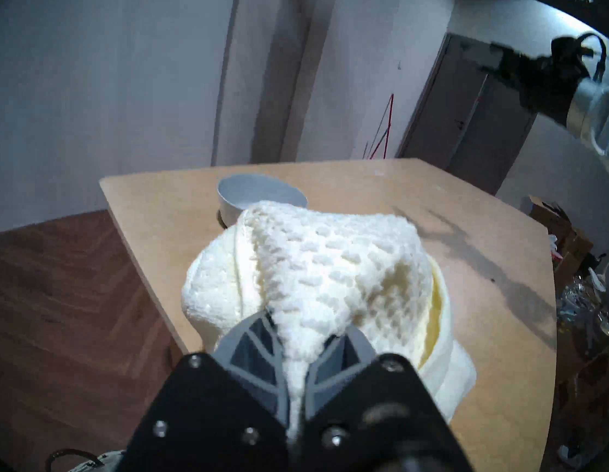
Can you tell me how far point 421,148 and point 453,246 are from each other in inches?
156.16

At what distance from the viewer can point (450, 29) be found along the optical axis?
10.744ft

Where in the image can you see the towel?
[334,267]

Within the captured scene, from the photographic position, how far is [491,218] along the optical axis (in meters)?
0.71

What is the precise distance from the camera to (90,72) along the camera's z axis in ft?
3.46

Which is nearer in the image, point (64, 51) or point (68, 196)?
point (64, 51)

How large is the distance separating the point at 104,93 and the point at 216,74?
602 millimetres

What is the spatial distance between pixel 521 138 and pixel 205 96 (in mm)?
3767

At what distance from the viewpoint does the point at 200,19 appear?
3.738 feet

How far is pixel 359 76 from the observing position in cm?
224.5

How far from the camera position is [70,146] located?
1.17 metres

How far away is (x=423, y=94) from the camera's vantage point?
3685 mm

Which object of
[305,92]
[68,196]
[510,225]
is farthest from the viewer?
[305,92]

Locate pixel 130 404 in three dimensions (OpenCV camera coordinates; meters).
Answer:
(-0.540, 0.528, 0.716)

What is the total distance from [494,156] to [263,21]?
335.4 cm

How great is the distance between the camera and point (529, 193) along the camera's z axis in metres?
3.20

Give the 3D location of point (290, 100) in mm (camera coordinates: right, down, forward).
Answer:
(-110, -1098, 2080)

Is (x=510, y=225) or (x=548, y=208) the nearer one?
(x=510, y=225)
